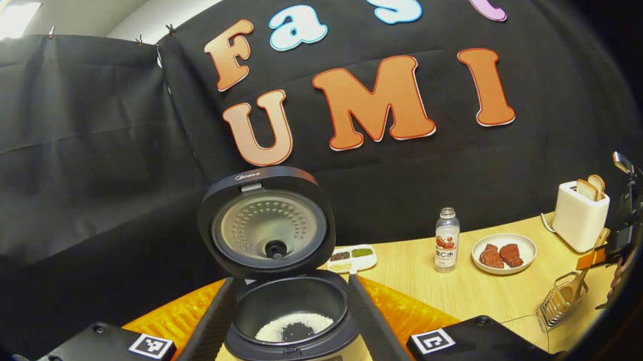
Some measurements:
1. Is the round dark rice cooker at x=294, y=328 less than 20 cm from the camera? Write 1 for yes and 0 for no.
0
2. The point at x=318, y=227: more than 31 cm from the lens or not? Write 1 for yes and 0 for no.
1
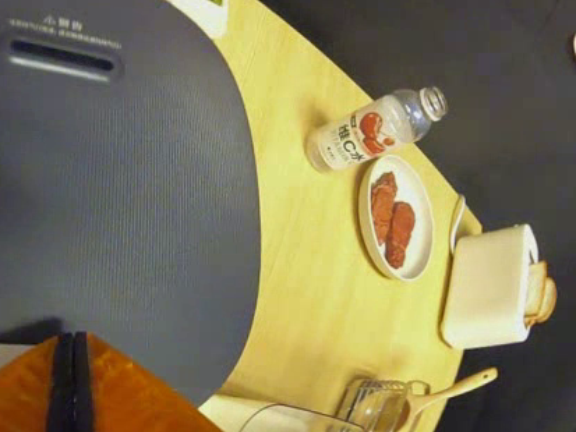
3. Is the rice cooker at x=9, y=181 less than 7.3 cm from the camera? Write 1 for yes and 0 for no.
0
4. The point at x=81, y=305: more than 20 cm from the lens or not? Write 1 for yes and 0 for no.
0
